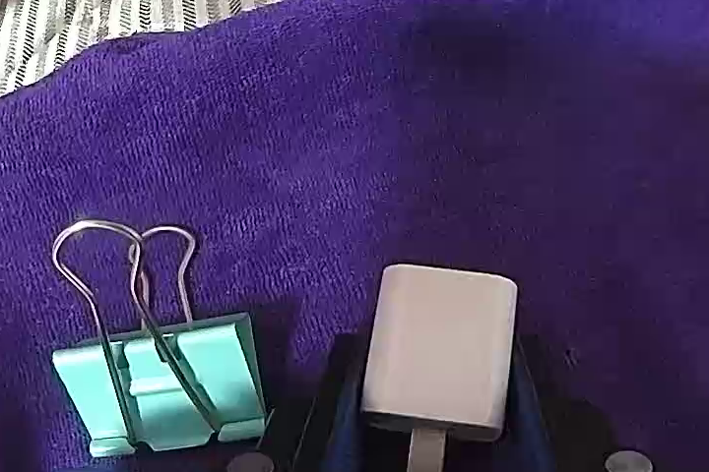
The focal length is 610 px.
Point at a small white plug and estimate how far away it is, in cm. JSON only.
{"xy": [436, 375], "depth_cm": 10.2}
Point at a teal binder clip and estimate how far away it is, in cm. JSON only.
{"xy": [158, 387], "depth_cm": 10.7}
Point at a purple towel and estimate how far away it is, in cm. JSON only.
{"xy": [541, 113], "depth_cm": 16.2}
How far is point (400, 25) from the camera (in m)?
0.144
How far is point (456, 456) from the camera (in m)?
0.119
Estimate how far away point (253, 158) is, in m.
0.143
